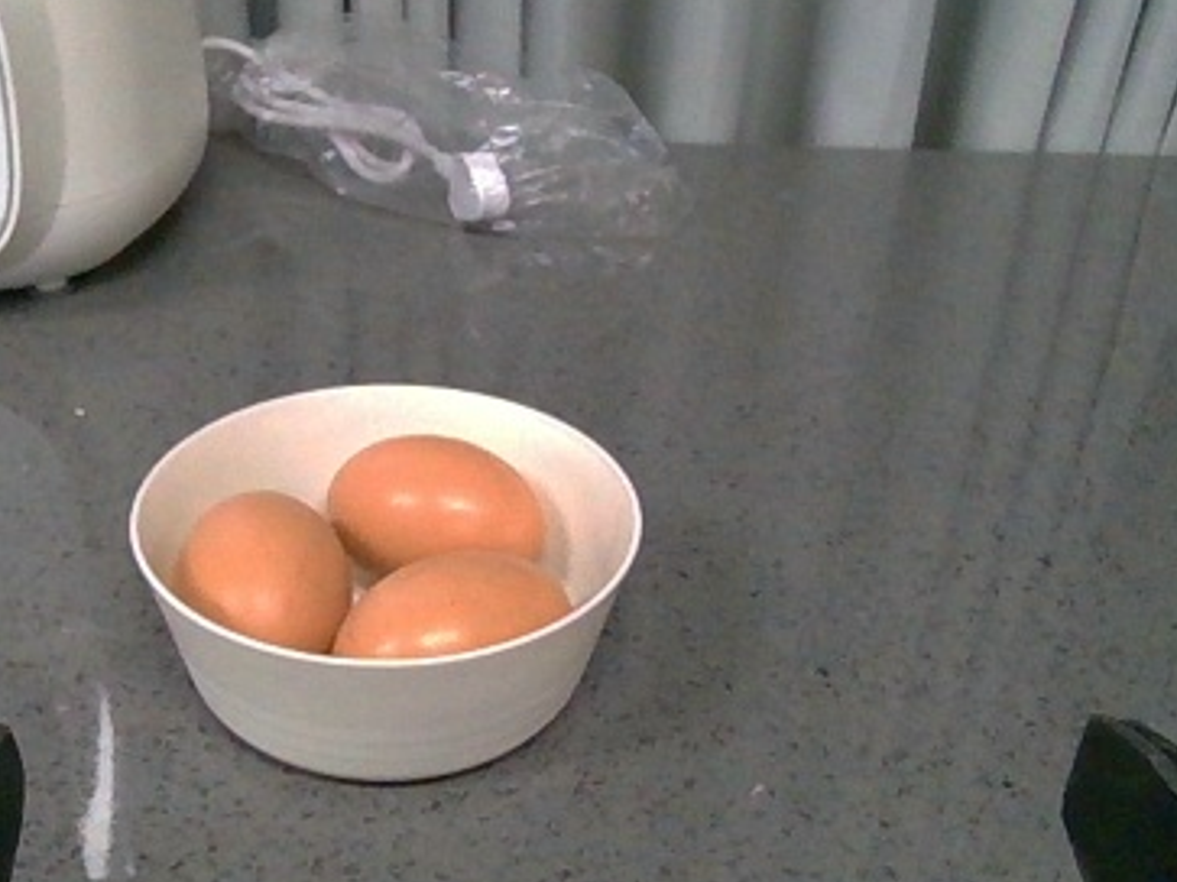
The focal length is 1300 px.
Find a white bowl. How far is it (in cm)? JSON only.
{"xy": [316, 711], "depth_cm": 26.6}
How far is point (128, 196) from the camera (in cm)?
50.5
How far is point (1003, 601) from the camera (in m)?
0.348
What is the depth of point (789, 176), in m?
0.658
